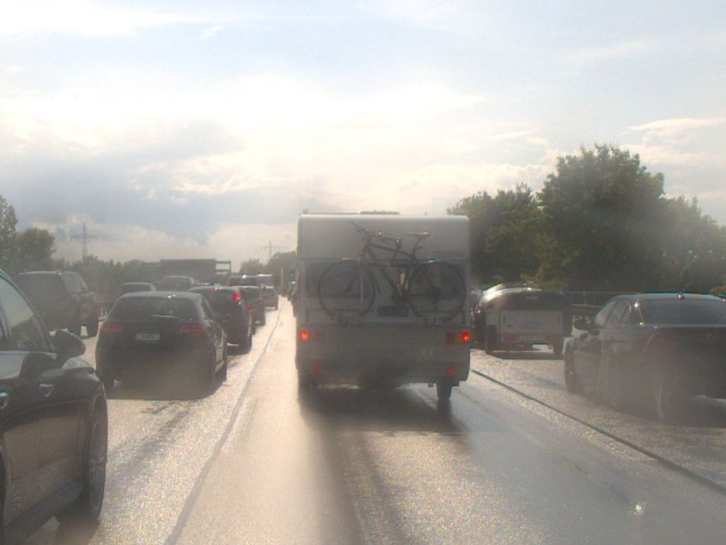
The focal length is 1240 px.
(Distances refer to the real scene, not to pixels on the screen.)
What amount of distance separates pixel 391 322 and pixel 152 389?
4.83 m

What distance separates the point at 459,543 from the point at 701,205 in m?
67.1

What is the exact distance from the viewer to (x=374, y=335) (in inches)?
598

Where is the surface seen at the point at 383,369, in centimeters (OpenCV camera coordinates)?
(24, 114, 1528)

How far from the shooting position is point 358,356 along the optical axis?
1519 centimetres

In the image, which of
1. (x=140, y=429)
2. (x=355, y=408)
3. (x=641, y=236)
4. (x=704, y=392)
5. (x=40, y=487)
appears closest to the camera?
(x=40, y=487)

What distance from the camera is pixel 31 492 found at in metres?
5.90

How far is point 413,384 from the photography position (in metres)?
15.8

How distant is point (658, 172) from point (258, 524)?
65507 mm

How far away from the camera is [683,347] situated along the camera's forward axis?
14.8 meters

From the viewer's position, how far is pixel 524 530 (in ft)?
26.1

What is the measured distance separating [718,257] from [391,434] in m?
59.0

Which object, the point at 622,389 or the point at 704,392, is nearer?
the point at 704,392

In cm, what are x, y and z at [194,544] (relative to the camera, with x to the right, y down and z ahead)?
(-100, 154, 727)

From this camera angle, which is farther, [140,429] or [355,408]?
[355,408]

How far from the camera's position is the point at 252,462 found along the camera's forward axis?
1075 centimetres

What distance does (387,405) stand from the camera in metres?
16.0

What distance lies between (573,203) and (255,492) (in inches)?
2452

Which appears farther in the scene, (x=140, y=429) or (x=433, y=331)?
(x=433, y=331)

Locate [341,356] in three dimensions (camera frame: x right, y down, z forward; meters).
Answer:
(-0.26, 0.98, 15.18)

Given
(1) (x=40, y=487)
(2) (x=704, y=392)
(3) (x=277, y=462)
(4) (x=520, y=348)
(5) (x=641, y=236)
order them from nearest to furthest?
(1) (x=40, y=487), (3) (x=277, y=462), (2) (x=704, y=392), (4) (x=520, y=348), (5) (x=641, y=236)

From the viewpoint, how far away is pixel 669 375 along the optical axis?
14.8 metres

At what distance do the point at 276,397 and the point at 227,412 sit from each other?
259cm
